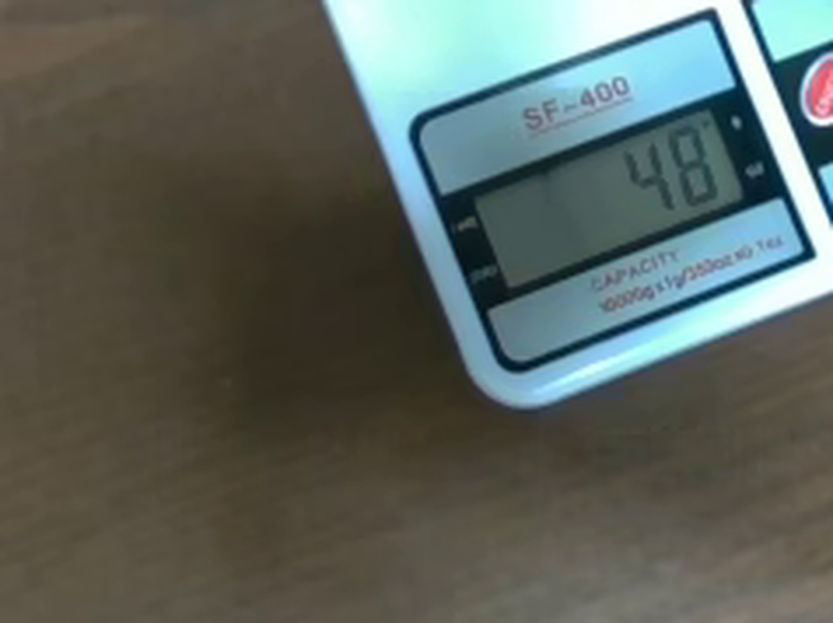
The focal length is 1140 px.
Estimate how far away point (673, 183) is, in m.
0.228
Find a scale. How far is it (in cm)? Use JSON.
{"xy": [743, 68], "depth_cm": 23.2}
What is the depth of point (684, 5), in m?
0.231
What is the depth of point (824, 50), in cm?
23.4
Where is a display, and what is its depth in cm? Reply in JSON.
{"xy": [649, 180], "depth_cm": 22.8}
